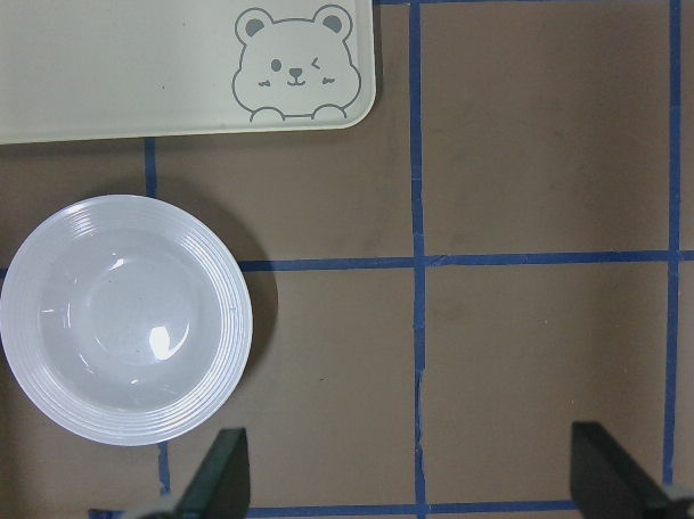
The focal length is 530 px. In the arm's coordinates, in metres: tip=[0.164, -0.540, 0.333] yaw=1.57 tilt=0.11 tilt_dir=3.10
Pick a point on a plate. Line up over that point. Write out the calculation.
Plate: pixel (128, 319)
Going straight down, the gripper lands at: (380, 306)
Error right in the image: about -0.234 m
Error up in the image: about -0.006 m
Image right, in the arm's axes = (cos(yaw), sin(yaw)) = (cos(1.57), sin(1.57)) = (0.001, 1.000)
Image up, in the arm's axes = (-sin(yaw), cos(yaw)) = (-1.000, 0.001)
Move = error right * image right + error up * image up = -0.234 * (0.001, 1.000) + (-0.006) * (-1.000, 0.001) = (0.006, -0.234) m
Target = tip + move = (0.164, -0.540) + (0.006, -0.234) = (0.170, -0.774) m
Length of the move = sqrt(0.006^2 + (-0.234)^2) = 0.234 m
Already lined up (within 0.02 m)? 0.234 >= 0.02, so no
